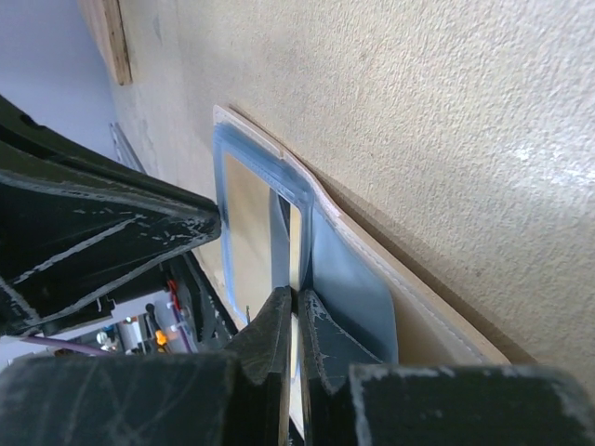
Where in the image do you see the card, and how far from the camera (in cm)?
(246,232), 17.6 cm

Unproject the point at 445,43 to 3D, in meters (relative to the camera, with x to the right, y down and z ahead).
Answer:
(0.028, -0.034, 0.075)

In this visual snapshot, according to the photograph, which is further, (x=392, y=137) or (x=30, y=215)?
(x=30, y=215)

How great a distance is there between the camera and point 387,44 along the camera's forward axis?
0.089 m

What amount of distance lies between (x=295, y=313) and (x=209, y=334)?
245 millimetres

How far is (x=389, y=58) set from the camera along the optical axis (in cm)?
8.9

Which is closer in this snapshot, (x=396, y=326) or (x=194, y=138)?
(x=396, y=326)

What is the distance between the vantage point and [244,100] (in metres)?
0.166

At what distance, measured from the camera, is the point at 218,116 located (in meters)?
0.187

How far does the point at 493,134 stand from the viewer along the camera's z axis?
2.82 inches

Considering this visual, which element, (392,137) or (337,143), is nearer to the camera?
(392,137)

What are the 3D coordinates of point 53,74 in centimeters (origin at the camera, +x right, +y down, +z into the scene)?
(-33.2, -20.1, 55.0)

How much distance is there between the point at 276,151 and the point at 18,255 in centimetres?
10.3

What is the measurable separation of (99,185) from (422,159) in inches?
4.58

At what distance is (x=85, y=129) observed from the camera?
0.609 meters

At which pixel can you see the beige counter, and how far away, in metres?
(505,111), 0.069 metres

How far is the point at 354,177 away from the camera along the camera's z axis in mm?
112

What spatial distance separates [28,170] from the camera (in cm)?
13.3

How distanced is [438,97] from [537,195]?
27 millimetres
